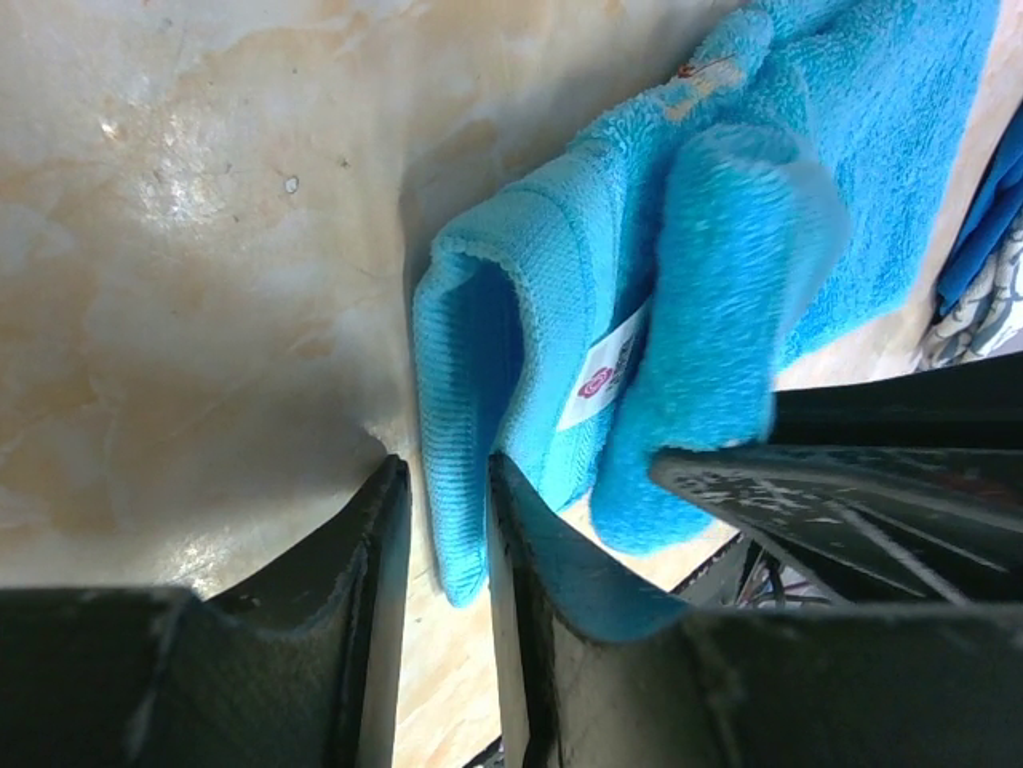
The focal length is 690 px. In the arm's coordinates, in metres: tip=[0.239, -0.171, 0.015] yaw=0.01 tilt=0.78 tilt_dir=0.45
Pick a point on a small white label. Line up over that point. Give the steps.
Small white label: at (597, 388)
Where the gripper would land: (446, 473)
Gap right in the picture ≈ 0.027 m
Gap up in the picture ≈ 0.019 m
Picture right, in the arm's axes = (cos(yaw), sin(yaw)) = (cos(0.01), sin(0.01)) = (1.000, 0.010)
Picture up, in the arm's axes = (-sin(yaw), cos(yaw)) = (-0.010, 1.000)
Move = gap right × picture right + gap up × picture up = 0.027 × (1.000, 0.010) + 0.019 × (-0.010, 1.000) = (0.027, 0.019) m
Goal = tip + move = (0.239, -0.171) + (0.027, 0.019) = (0.266, -0.152) m
Distance to move = √(0.027² + 0.019²) = 0.033 m
Already lined up (within 0.02 m)? 0.033 ≥ 0.02, so no
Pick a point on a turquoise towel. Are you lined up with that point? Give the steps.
Turquoise towel: at (785, 151)
Where the gripper would land: (446, 473)
Gap right in the picture ≈ 0.053 m
Gap up in the picture ≈ 0.065 m
Picture right, in the arm's axes = (cos(yaw), sin(yaw)) = (cos(0.01), sin(0.01)) = (1.000, 0.010)
Picture up, in the arm's axes = (-sin(yaw), cos(yaw)) = (-0.010, 1.000)
Move = gap right × picture right + gap up × picture up = 0.053 × (1.000, 0.010) + 0.065 × (-0.010, 1.000) = (0.052, 0.066) m
Goal = tip + move = (0.239, -0.171) + (0.052, 0.066) = (0.291, -0.105) m
Distance to move = √(0.052² + 0.066²) = 0.084 m
Lined up (within 0.02 m)? 0.084 ≥ 0.02, so no
